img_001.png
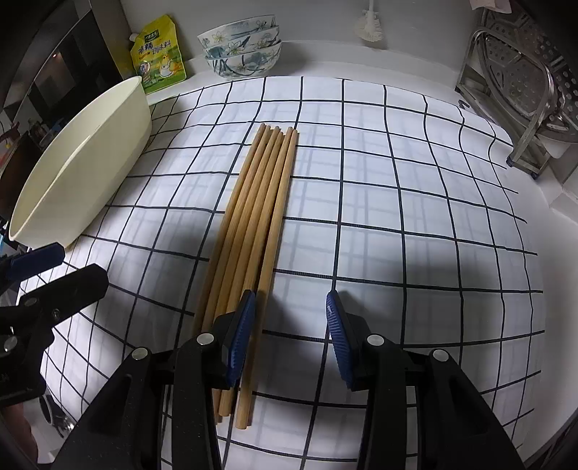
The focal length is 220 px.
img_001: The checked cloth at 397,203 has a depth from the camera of 0.16 metres.
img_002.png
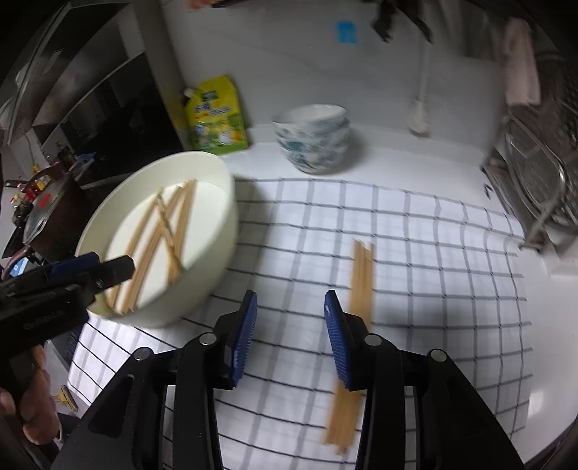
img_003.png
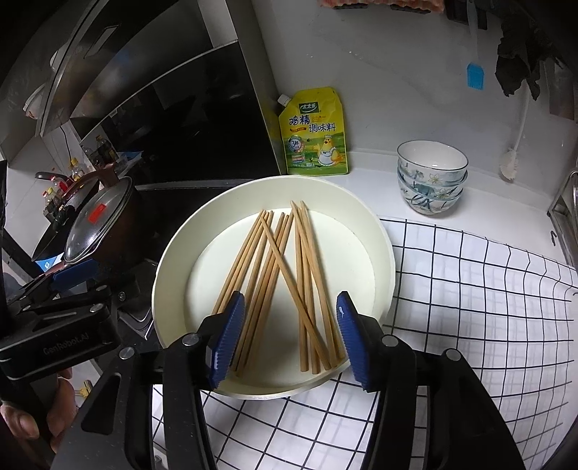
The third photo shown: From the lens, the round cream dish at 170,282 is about 0.28 metres away.
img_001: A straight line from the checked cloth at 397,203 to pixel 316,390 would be 0.14 metres long.
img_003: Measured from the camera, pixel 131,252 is 0.29 metres away.
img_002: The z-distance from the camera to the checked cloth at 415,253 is 0.26 metres.
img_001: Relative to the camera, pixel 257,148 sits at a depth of 0.19 metres.
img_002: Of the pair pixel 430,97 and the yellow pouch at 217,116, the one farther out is the yellow pouch at 217,116.
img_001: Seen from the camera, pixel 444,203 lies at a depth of 0.15 metres.
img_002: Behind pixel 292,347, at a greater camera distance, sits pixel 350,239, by 0.07 metres.
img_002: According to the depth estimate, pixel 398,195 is 0.28 metres from the camera.
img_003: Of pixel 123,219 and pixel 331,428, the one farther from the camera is pixel 123,219.
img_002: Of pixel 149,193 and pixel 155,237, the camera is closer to pixel 155,237.
